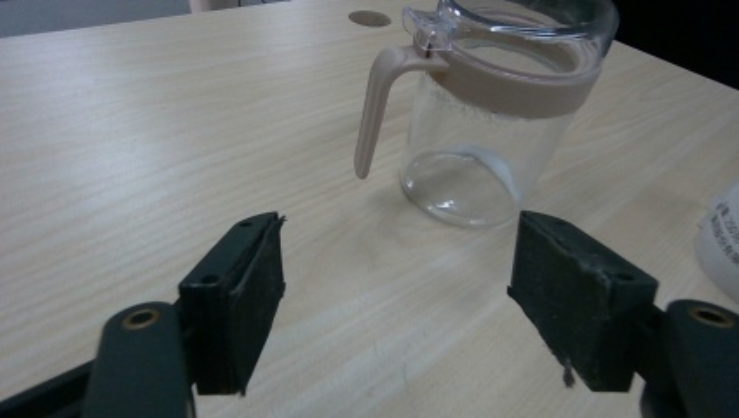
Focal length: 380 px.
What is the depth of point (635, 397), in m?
0.159
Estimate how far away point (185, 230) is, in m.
0.193
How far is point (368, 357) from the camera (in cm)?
15.9
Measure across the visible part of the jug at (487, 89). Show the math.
Physical span ~ 8.4 cm
Endpoints: (405, 47), (564, 130)
Span in the image = sqrt((564 - 405)**2 + (130 - 47)**2) = 179 px
